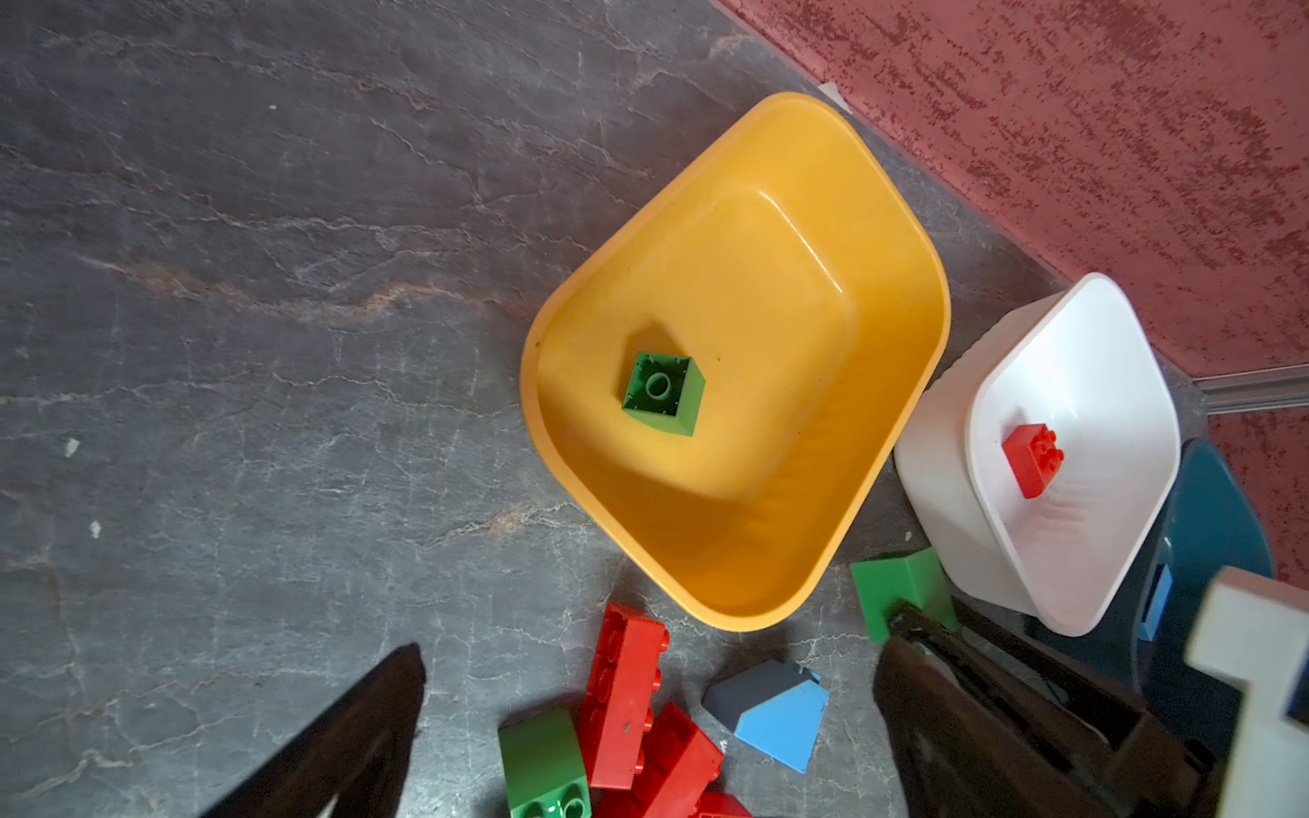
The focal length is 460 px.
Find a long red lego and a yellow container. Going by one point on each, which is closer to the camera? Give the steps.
Long red lego: pixel (615, 720), depth ≈ 19.9 cm
Yellow container: pixel (774, 270), depth ≈ 30.3 cm
Compare the depths: 19.9 < 30.3
Closer to the camera: long red lego
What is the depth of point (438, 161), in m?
0.232
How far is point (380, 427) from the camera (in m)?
0.206
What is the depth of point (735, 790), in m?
0.250
